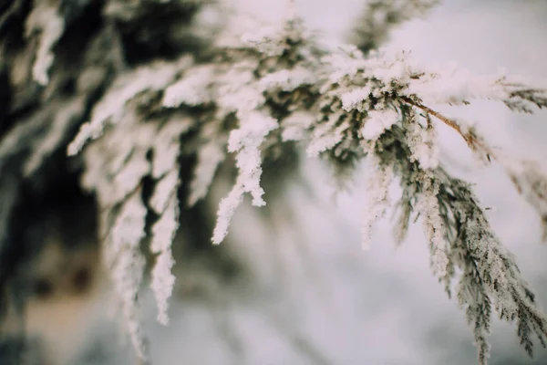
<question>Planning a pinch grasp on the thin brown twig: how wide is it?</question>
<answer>0.003 m</answer>
